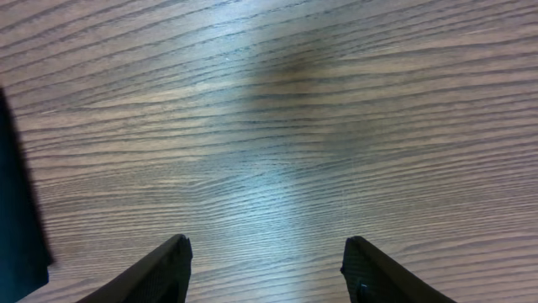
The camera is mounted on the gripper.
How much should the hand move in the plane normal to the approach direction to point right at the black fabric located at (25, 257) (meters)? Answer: 0.208 m to the left, 0.109 m down.
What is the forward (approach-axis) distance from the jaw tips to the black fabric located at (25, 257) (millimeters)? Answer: ~100 mm.
